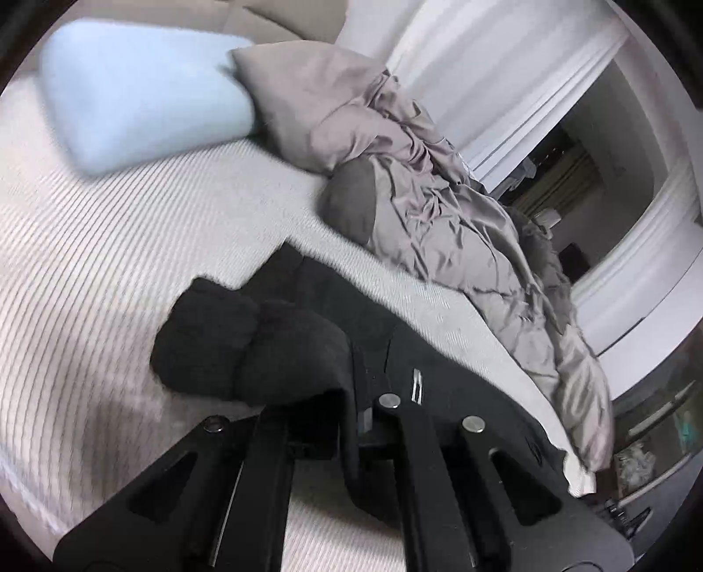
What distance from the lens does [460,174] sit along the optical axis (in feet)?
2.851

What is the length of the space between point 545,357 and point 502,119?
2.250 metres

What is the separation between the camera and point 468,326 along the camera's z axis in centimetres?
65.1

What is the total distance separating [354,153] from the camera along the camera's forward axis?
0.679m

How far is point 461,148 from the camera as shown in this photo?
2.268 m

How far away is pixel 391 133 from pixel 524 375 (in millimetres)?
869

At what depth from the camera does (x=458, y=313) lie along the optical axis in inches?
25.87

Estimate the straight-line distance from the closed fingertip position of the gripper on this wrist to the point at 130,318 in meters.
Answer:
0.222

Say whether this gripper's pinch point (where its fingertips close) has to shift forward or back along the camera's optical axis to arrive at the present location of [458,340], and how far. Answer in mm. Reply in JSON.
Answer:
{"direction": "forward", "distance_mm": 435}

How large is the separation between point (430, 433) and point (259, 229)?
410mm

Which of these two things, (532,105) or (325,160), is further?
(532,105)

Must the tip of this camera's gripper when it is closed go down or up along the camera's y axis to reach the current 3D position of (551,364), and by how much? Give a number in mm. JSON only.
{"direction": "down", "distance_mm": 256}

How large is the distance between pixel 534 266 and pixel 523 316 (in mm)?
272

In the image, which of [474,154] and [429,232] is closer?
[429,232]

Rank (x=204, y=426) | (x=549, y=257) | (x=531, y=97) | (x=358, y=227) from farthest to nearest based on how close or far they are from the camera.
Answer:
(x=531, y=97) → (x=549, y=257) → (x=358, y=227) → (x=204, y=426)

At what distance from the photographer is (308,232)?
1.639 ft

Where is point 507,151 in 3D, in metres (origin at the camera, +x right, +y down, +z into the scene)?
(1.556, -1.240, 2.027)

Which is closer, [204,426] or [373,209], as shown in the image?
[204,426]

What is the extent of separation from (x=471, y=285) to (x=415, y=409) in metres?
0.766

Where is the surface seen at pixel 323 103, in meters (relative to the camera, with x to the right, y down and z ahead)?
(-0.054, -0.492, 0.636)

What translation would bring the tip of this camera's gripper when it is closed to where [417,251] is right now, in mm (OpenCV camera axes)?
(182, -113, 519)

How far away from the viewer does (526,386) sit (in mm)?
664

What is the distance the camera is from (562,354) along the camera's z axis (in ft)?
2.412

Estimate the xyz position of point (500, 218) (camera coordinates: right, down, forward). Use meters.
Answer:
(0.544, -0.220, 0.813)

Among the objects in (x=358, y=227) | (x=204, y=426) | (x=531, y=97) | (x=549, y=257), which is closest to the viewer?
(x=204, y=426)

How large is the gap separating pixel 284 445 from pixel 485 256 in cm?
81.9

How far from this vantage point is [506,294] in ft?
2.567
